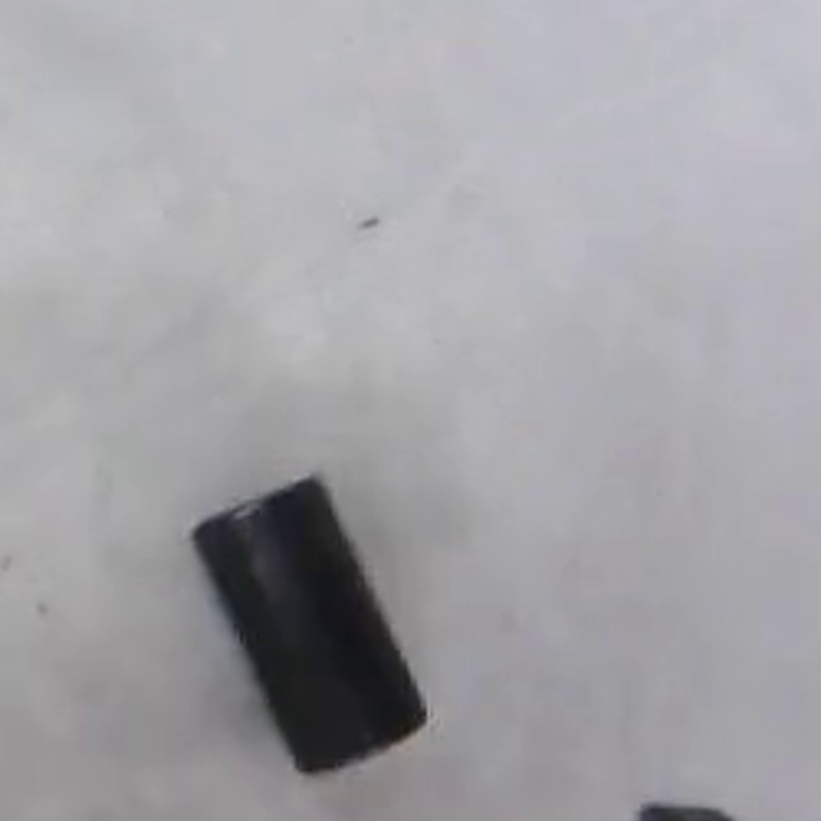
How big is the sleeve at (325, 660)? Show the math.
Real size ≈ 3.9 cm
Edges: (253, 501), (370, 758)
Size in the image = sqrt((370 - 253)^2 + (758 - 501)^2) = 282 px
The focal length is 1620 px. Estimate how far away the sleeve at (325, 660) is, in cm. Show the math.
Depth = focal length * real size / size in the image = 1620 * 3.9 / 282 = 22.4 cm
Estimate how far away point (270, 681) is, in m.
0.217
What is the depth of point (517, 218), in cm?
25.6
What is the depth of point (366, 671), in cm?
21.9
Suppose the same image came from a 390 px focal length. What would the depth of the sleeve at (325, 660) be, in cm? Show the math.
Depth = focal length * real size / size in the image = 390 * 3.9 / 282 = 5.4 cm
